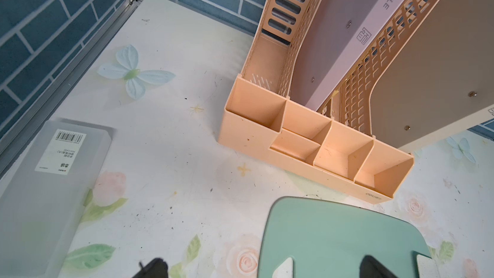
> How much left-right adjustment before the fingers are lined up with the peach file organiser near (297, 138) (metres)? Digits only. Count right as positive.
+0.057
> Does the end effector need a leftward or rightward shift to align with the barcode label near (71, 137)?
left
> The peach file organiser near (297, 138): how far in front of the fingers, along the direction the hand points (metres)? Digits only.
0.233
> Which way to the pale green board near (327, 233) from the tool tip, left or right?
right
> What's the approach distance from the fingertips to the pale green board near (327, 233) (metres)? Digits only.
0.178
> Find the distance between the barcode label near (71, 137) and the camera. I need it in metres. Digits only.
0.264
